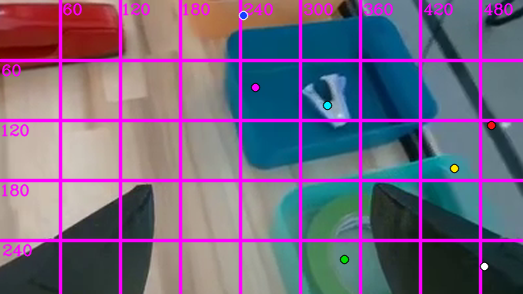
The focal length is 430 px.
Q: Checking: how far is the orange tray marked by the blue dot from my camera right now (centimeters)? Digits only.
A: 44.7
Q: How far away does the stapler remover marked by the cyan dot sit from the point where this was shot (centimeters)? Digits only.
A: 45.5
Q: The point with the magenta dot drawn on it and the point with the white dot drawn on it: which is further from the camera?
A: point with the magenta dot drawn on it
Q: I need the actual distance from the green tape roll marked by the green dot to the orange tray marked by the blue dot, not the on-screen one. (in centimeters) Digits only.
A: 26.3
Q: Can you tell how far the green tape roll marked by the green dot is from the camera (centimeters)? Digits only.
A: 40.0
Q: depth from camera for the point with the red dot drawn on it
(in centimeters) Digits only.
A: 162.3
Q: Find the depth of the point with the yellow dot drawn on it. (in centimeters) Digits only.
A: 40.0
